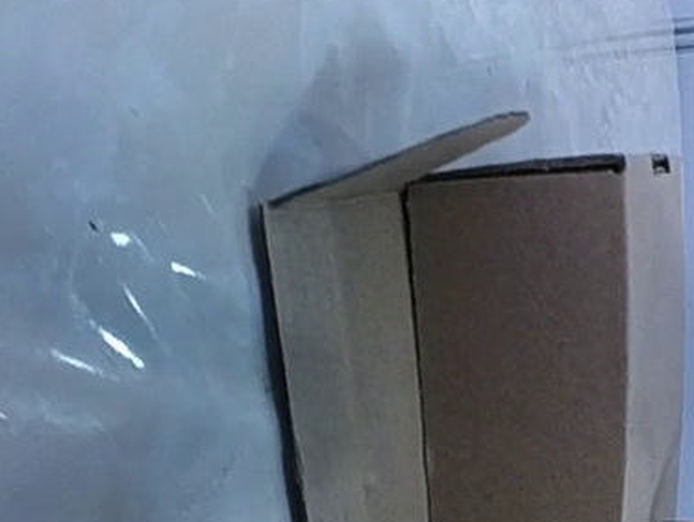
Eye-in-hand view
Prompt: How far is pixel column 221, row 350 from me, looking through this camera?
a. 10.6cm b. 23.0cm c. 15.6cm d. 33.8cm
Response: a.

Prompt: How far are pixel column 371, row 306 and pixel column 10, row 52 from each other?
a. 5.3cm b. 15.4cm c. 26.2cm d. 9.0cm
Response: d.

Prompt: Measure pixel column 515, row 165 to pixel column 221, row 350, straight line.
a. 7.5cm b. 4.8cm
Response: a.

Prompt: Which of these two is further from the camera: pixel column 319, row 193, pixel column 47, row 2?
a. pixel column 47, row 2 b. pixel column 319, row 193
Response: b.

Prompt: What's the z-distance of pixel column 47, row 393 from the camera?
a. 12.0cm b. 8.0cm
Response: b.

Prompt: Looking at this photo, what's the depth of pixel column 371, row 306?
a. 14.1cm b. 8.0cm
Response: a.

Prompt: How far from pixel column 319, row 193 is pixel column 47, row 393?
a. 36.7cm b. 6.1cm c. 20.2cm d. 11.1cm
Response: b.

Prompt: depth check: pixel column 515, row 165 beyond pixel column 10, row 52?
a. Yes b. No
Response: a.

